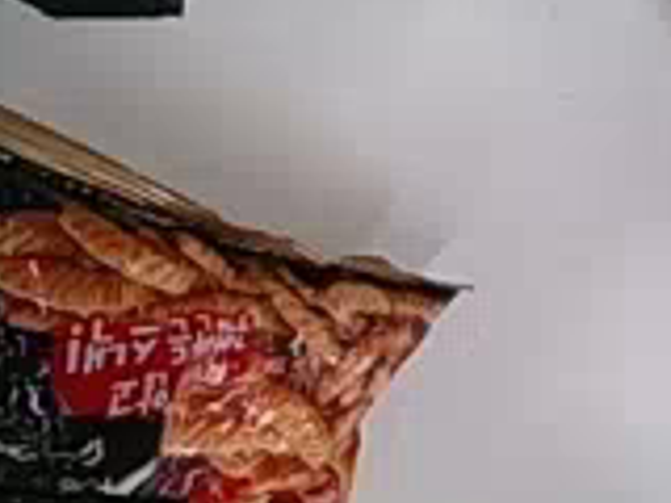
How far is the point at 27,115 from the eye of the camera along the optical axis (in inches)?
10.01

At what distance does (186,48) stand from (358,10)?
0.06m

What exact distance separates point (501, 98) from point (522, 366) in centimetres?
13.5

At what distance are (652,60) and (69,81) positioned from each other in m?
0.27

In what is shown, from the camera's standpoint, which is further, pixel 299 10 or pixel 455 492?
pixel 455 492

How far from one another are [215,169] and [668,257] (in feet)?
0.95

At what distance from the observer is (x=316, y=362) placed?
0.883 feet

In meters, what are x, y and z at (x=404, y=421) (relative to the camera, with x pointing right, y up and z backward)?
(0.030, -0.071, -0.381)

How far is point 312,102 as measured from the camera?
1.002 ft

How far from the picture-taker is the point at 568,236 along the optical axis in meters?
0.42

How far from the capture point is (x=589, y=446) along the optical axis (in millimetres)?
487

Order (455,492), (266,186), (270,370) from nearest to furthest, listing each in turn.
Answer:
(270,370) < (266,186) < (455,492)

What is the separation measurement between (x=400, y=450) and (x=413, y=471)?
1.6cm

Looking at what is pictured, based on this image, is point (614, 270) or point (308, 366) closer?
point (308, 366)

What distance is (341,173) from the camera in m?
0.32

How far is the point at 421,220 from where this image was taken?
352 millimetres

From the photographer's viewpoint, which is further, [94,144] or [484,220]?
[484,220]

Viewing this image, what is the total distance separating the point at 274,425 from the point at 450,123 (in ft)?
0.46

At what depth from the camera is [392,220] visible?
1.126 feet

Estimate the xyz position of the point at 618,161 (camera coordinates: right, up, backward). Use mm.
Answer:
(136, 44, -421)

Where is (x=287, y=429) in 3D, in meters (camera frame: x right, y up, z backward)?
(-0.012, -0.051, -0.269)

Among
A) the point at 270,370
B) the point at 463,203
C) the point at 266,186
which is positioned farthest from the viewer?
the point at 463,203

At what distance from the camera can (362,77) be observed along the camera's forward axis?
1.031ft
